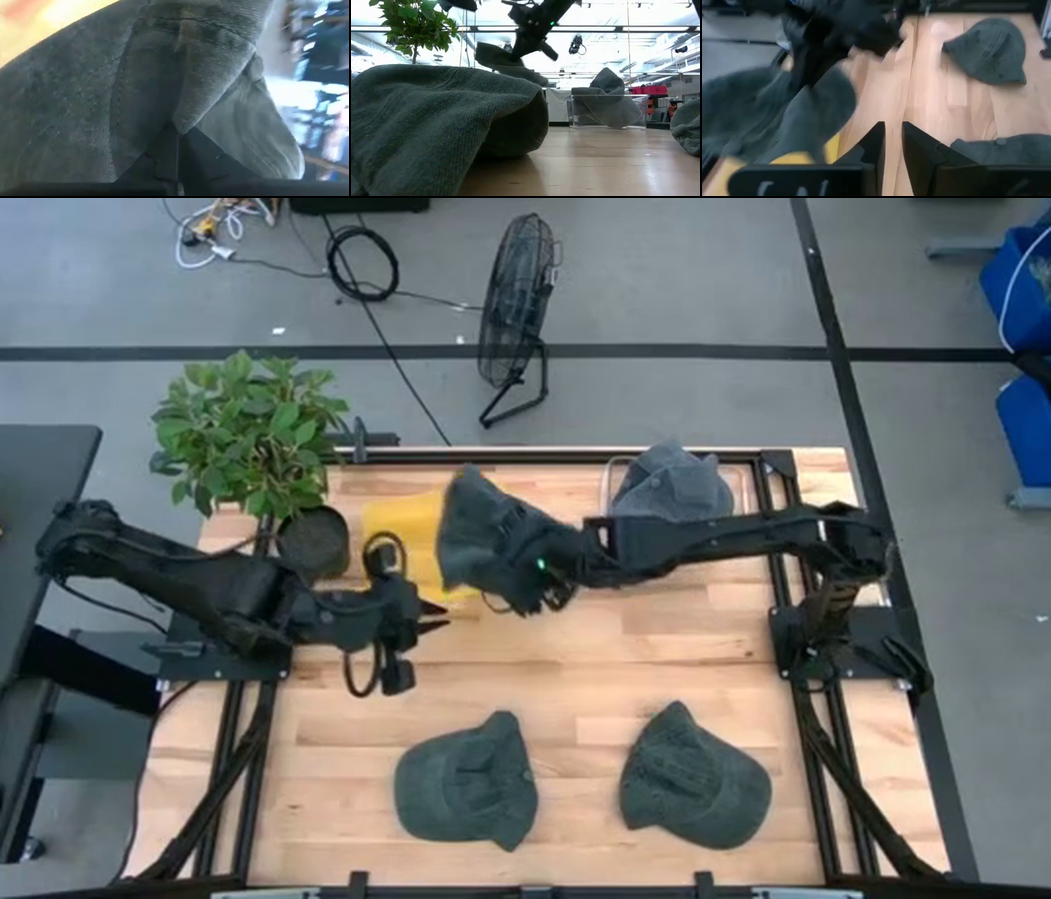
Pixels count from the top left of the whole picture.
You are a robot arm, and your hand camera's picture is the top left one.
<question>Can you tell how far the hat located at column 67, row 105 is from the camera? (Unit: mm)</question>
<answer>That's 109 mm.</answer>
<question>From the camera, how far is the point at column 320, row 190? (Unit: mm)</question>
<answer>37 mm.</answer>
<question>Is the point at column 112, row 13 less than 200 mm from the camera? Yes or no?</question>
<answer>yes</answer>
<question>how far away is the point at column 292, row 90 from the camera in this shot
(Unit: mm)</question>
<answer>Around 4254 mm.</answer>
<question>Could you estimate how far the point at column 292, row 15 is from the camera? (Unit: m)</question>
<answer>I'd estimate 3.998 m.</answer>
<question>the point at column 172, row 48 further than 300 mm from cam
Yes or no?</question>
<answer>no</answer>
